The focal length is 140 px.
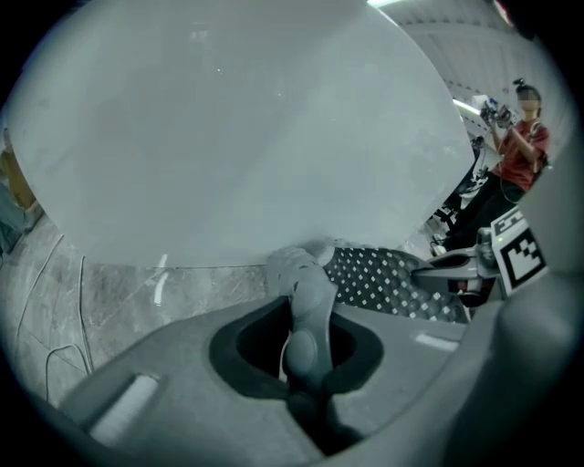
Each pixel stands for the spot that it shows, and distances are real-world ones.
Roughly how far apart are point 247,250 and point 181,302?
22.0 cm

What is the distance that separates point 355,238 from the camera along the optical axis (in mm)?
429

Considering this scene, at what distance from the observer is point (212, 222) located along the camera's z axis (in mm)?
242

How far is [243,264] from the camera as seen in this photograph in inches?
14.68

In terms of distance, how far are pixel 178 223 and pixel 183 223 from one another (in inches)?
0.46

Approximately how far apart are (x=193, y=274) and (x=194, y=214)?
201 millimetres

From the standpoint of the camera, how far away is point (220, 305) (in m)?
0.294

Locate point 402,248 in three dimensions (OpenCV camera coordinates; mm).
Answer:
(631, 106, 652)

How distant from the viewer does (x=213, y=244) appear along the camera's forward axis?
0.941ft

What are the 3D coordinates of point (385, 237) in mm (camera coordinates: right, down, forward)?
(378, 31, 490)

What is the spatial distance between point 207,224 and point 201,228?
18mm

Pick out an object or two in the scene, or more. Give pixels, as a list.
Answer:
- white bathtub (228, 127)

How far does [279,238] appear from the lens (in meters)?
0.330

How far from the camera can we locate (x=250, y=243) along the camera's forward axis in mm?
315

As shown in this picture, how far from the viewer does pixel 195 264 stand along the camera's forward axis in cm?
32.5
